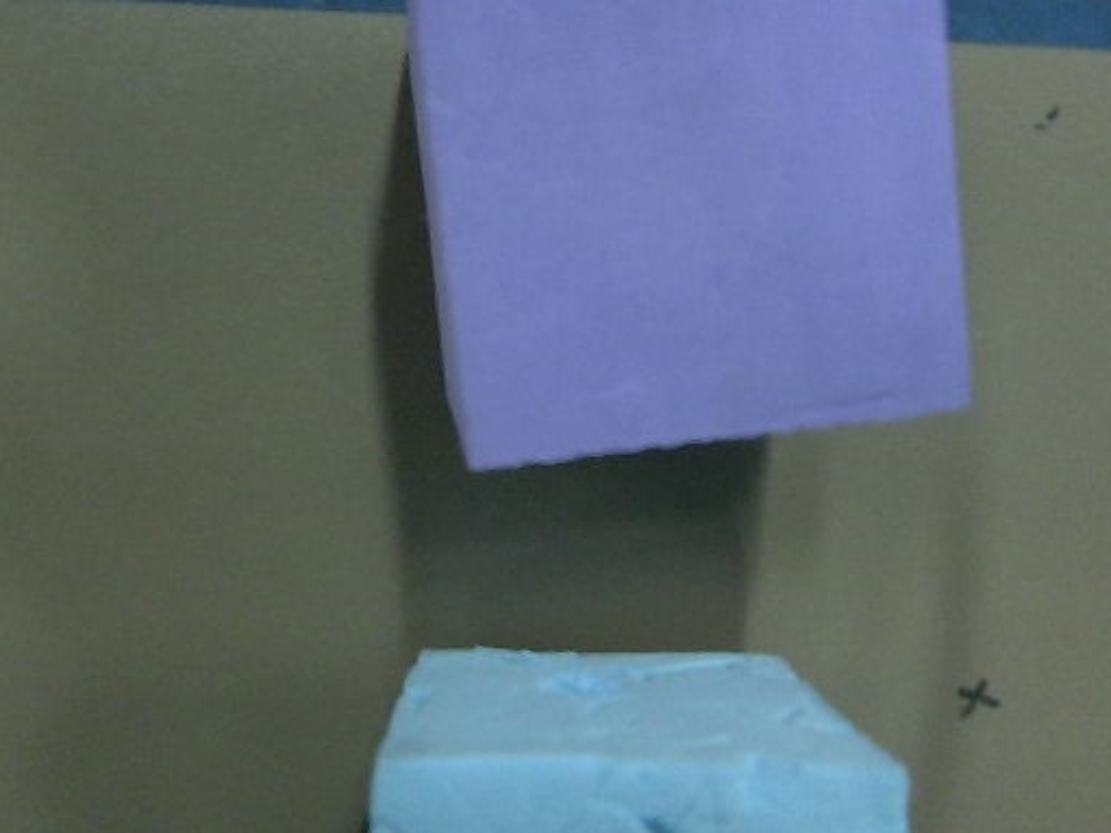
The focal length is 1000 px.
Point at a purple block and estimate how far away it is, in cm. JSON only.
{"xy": [685, 138], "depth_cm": 11.3}
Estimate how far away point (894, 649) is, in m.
0.183
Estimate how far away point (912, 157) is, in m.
0.115
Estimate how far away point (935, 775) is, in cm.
18.6
